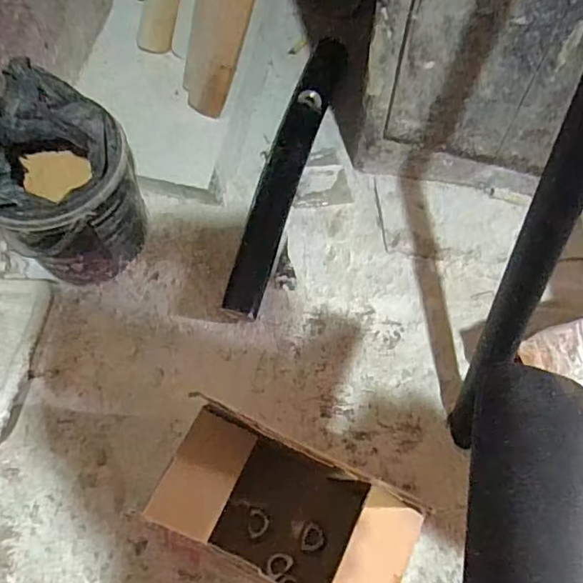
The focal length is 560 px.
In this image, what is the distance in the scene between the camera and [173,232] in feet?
1.781

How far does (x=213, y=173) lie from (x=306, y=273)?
13.1 centimetres

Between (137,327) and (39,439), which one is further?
(137,327)

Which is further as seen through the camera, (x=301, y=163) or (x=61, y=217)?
(x=301, y=163)

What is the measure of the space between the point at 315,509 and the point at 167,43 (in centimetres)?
49.2

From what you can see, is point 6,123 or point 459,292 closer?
point 6,123

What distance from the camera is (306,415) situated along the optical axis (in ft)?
1.529

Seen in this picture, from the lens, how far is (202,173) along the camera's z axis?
21.11 inches

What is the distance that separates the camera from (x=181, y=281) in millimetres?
520

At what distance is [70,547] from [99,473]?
0.183 feet

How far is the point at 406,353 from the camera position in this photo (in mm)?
490

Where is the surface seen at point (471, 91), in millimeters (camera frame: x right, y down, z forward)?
(142, -157, 439)

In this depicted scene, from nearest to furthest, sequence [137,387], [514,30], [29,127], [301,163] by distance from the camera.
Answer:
[514,30]
[29,127]
[137,387]
[301,163]

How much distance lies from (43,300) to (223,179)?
20.4 cm

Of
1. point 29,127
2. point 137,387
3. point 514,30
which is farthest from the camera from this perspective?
point 137,387

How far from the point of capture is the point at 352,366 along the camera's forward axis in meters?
0.487

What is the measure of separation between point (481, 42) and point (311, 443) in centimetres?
33.1

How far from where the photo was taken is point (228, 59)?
505mm

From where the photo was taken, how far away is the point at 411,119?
1.576 feet

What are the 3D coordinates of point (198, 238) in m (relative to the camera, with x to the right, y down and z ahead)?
(-0.090, -0.051, 0.539)

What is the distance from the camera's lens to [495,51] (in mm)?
405

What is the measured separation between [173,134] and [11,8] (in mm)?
169

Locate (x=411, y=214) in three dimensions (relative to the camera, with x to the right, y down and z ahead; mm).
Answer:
(117, -75, 543)
